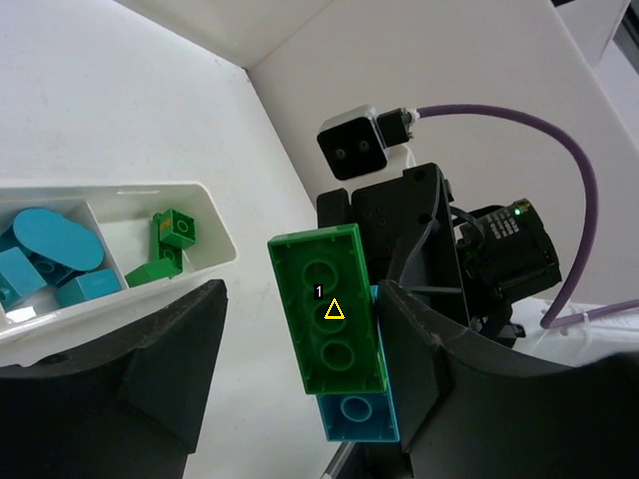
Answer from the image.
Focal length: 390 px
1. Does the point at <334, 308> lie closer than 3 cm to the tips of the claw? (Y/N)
Y
